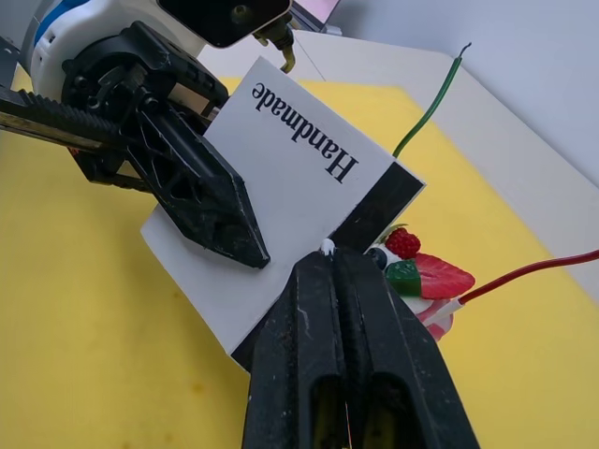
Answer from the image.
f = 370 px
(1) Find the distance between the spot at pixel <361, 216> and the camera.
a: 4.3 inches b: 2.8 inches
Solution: a: 4.3 inches
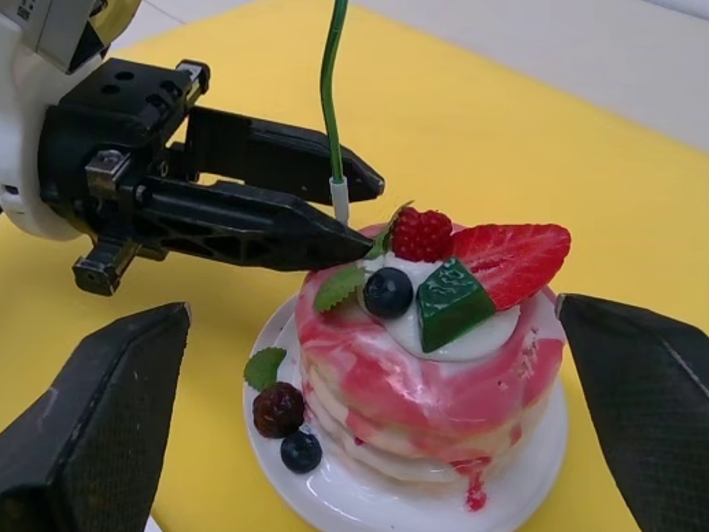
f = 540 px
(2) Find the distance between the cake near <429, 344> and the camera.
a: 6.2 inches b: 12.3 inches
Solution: a: 6.2 inches
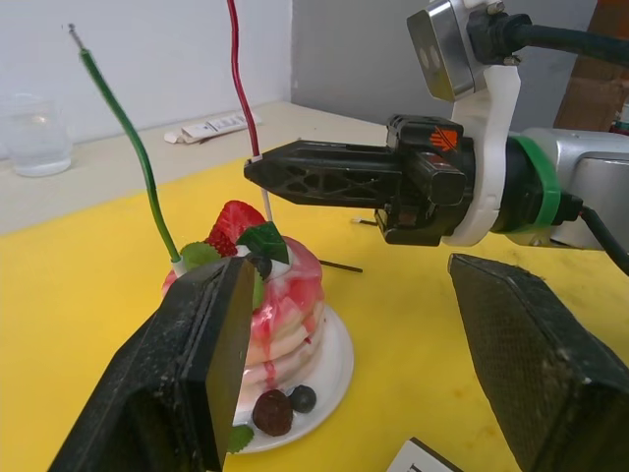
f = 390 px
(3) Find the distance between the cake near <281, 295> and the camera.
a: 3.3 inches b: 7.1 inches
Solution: b: 7.1 inches
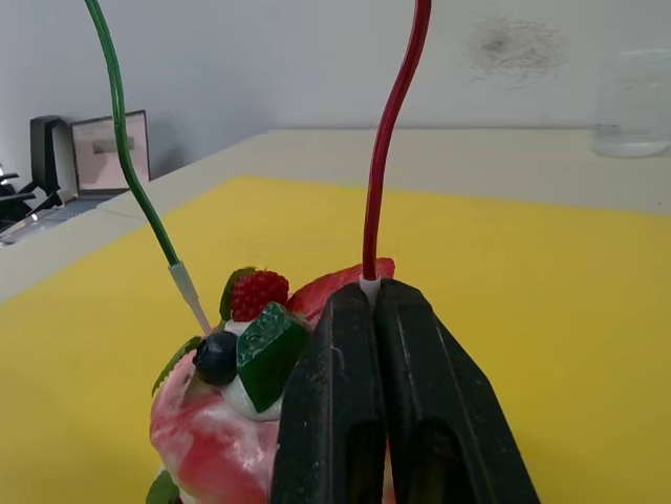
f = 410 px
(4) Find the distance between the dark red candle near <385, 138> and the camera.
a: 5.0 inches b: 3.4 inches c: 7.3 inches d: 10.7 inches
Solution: b: 3.4 inches
